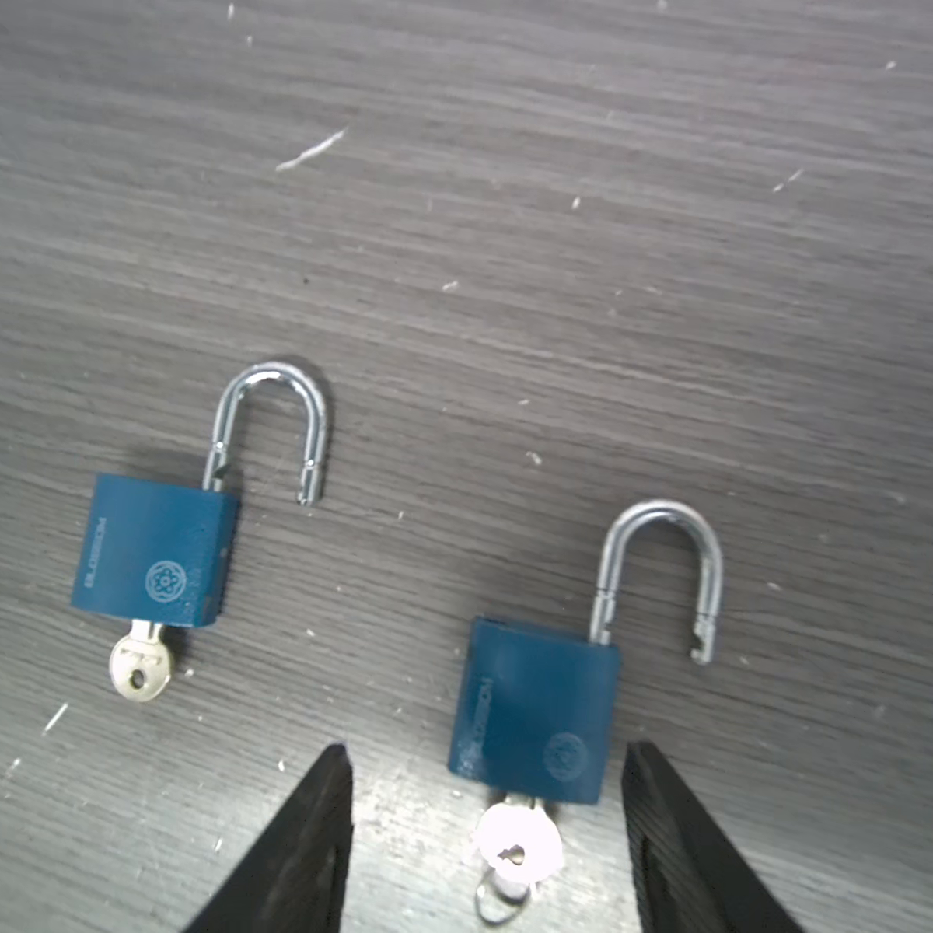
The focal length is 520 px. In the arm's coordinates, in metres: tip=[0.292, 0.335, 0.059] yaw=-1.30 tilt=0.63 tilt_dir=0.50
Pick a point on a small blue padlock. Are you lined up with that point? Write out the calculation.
Small blue padlock: pixel (532, 724)
Going straight down, the gripper lands at: (506, 718)
Offset right in the picture ~ 0.007 m
Offset up in the picture ~ -0.002 m
Picture right, in the arm's axes = (cos(yaw), sin(yaw)) = (cos(-1.30), sin(-1.30)) = (0.267, -0.964)
Picture up, in the arm's axes = (-sin(yaw), cos(yaw)) = (0.964, 0.267)
Move = offset right * picture right + offset up * picture up = 0.007 * (0.267, -0.964) + (-0.002) * (0.964, 0.267) = (0.000, -0.007) m
New position = tip + move = (0.292, 0.335) + (0.000, -0.007) = (0.292, 0.328) m
Length of the move = sqrt(0.000**2 + (-0.007)**2) = 0.007 m
Lined up (within 0.02 m)? 0.007 < 0.02, so yes
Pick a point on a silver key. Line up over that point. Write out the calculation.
Silver key: pixel (138, 658)
Going straight down, the gripper lands at: (506, 718)
Offset right in the picture ~ -0.101 m
Offset up in the picture ~ 0.009 m
Picture right, in the arm's axes = (cos(yaw), sin(yaw)) = (cos(-1.30), sin(-1.30)) = (0.267, -0.964)
Picture up, in the arm's axes = (-sin(yaw), cos(yaw)) = (0.964, 0.267)
Move = offset right * picture right + offset up * picture up = -0.101 * (0.267, -0.964) + 0.009 * (0.964, 0.267) = (-0.018, 0.100) m
New position = tip + move = (0.292, 0.335) + (-0.018, 0.100) = (0.274, 0.435) m
Length of the move = sqrt((-0.018)**2 + 0.100**2) = 0.102 m
Lined up to begin with (within 0.02 m)? 0.102 >= 0.02, so no
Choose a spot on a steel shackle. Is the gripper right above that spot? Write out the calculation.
Steel shackle: pixel (657, 510)
Going straight down, the gripper lands at: (506, 718)
Offset right in the picture ~ 0.039 m
Offset up in the picture ~ 0.046 m
Picture right, in the arm's axes = (cos(yaw), sin(yaw)) = (cos(-1.30), sin(-1.30)) = (0.267, -0.964)
Picture up, in the arm's axes = (-sin(yaw), cos(yaw)) = (0.964, 0.267)
Move = offset right * picture right + offset up * picture up = 0.039 * (0.267, -0.964) + 0.046 * (0.964, 0.267) = (0.055, -0.025) m
New position = tip + move = (0.292, 0.335) + (0.055, -0.025) = (0.347, 0.310) m
Length of the move = sqrt(0.055**2 + (-0.025)**2) = 0.060 m
Lined up (within 0.02 m)? 0.060 >= 0.02, so no
